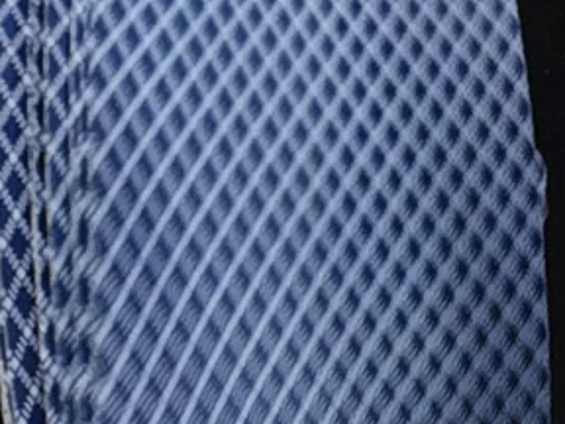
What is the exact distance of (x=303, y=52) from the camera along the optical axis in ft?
0.262

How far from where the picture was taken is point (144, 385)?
70 millimetres

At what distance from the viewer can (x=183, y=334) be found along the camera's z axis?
0.072 metres

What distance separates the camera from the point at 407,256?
0.268 ft

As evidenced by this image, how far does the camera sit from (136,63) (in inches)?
2.88

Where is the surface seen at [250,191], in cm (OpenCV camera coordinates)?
(-0.4, -0.2, 7.6)

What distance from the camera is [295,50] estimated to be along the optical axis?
0.261 ft

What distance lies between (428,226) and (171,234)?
0.032 meters

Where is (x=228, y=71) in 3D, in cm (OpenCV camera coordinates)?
(-0.6, -1.6, 7.7)

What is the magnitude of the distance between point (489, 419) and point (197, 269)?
1.67 inches

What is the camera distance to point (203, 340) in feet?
0.240

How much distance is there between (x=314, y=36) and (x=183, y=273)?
0.033m

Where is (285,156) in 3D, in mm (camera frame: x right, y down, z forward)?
(0, -7, 78)

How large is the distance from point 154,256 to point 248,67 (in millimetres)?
25

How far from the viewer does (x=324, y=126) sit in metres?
0.080

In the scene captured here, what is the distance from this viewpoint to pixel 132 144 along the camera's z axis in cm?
7.2

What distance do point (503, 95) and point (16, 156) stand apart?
2.49 inches
